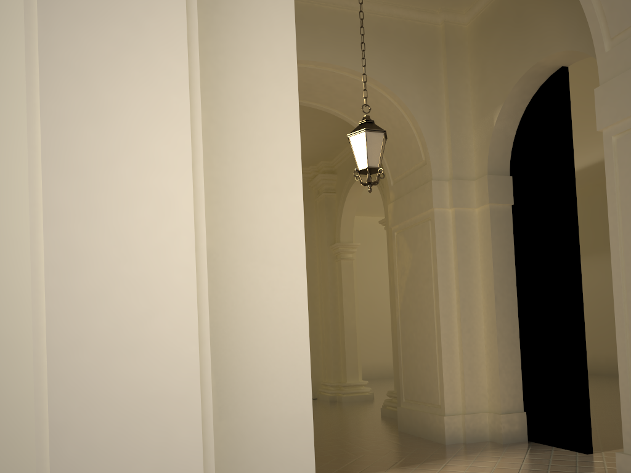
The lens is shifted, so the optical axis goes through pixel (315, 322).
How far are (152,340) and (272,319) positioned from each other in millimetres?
717

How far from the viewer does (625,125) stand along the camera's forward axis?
506 cm

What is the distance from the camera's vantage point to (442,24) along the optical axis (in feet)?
27.5

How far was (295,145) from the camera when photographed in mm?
2759

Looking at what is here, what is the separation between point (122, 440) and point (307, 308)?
1102 millimetres

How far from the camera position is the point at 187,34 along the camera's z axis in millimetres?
2241

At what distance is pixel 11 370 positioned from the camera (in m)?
3.53

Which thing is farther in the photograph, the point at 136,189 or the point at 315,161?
the point at 315,161

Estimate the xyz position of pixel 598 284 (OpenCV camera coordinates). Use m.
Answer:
(9.95, -1.33, 18.96)

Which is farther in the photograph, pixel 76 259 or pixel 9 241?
pixel 9 241

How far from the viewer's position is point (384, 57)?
26.5 ft

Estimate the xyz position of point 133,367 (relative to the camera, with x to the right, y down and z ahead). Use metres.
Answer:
(-0.70, 0.17, 2.07)

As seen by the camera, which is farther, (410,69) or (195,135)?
(410,69)

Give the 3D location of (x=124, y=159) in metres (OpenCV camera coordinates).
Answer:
(-0.74, -0.64, 2.10)

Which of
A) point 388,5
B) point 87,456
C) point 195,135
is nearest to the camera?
point 87,456

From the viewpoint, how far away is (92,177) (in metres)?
2.06

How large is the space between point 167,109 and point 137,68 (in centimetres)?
19

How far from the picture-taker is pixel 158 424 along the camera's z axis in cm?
209

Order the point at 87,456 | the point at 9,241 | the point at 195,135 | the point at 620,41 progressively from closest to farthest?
the point at 87,456 → the point at 195,135 → the point at 9,241 → the point at 620,41

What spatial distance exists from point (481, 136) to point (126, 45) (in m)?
7.13

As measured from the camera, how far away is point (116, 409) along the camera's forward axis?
6.71 feet

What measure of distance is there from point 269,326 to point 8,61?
2.71 meters

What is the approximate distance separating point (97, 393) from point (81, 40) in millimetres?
1352
